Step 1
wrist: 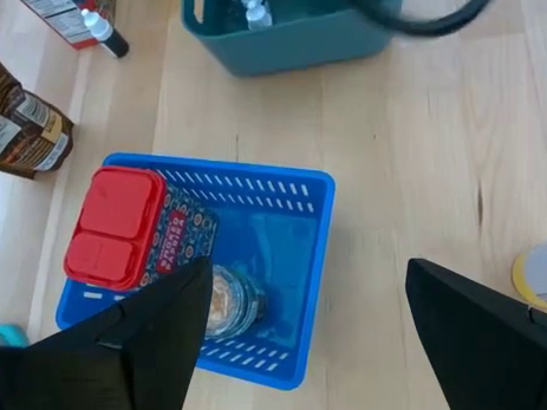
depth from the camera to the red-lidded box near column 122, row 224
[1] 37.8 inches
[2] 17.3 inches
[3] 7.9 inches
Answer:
3
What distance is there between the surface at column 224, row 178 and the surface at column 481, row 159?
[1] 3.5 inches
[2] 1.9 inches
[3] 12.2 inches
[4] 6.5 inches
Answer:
4
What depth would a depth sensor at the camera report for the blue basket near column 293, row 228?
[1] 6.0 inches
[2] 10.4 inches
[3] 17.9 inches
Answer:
2
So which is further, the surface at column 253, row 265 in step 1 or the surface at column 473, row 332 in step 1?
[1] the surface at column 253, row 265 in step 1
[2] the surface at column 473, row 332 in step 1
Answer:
1
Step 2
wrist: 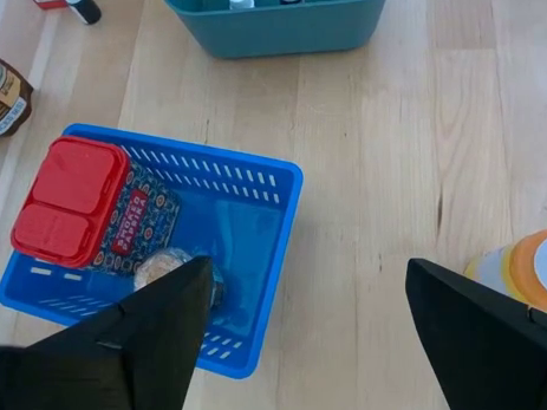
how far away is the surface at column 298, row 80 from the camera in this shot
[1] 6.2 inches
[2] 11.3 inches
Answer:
2
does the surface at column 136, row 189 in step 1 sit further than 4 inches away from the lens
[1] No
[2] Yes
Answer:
2
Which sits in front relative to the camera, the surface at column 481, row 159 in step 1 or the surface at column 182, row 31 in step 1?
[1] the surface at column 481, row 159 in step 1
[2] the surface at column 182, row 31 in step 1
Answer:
1
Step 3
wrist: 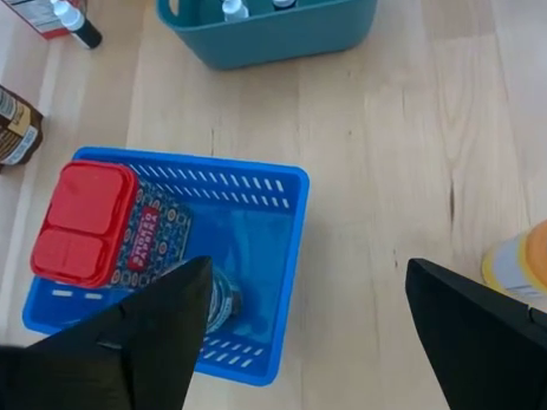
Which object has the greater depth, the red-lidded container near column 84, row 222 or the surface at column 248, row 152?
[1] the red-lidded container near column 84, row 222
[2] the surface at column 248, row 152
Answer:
2
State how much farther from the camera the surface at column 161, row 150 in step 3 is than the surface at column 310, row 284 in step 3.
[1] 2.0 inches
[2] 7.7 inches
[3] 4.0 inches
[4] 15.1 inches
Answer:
1
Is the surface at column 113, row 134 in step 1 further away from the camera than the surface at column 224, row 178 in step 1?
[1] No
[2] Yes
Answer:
2
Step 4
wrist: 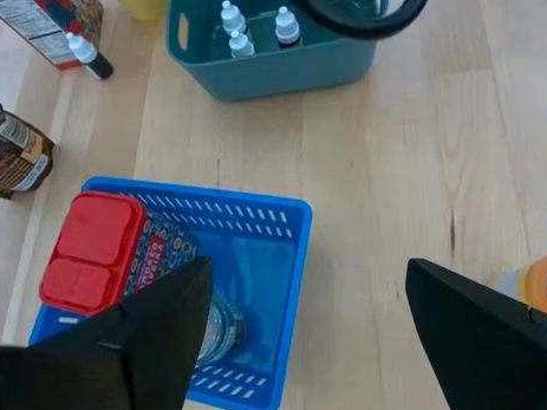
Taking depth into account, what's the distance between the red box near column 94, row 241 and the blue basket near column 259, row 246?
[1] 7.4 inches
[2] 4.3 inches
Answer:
2
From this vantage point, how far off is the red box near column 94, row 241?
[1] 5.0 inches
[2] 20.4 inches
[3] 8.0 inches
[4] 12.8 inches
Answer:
3
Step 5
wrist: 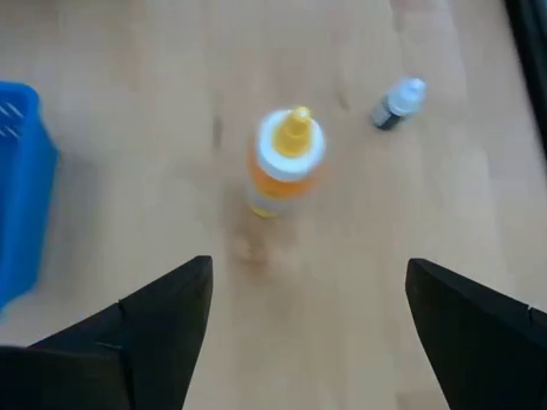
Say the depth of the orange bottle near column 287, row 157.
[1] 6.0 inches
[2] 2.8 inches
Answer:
1
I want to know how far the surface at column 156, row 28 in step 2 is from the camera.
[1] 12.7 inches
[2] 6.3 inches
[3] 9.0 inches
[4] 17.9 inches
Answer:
1
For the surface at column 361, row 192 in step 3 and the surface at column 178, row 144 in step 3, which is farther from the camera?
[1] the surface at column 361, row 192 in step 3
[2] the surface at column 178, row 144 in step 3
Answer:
2
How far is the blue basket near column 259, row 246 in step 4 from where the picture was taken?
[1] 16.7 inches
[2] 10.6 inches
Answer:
2
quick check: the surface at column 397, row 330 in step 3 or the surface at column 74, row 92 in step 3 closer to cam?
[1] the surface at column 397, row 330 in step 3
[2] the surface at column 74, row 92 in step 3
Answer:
1
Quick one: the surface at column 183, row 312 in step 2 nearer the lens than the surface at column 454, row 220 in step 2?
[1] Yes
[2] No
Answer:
1
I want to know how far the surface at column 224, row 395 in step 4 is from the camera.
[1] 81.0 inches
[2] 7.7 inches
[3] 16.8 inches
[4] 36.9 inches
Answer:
2
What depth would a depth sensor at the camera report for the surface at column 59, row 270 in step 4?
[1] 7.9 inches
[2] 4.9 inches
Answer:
1
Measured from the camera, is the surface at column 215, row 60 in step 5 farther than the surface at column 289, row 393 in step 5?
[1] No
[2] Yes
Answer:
2
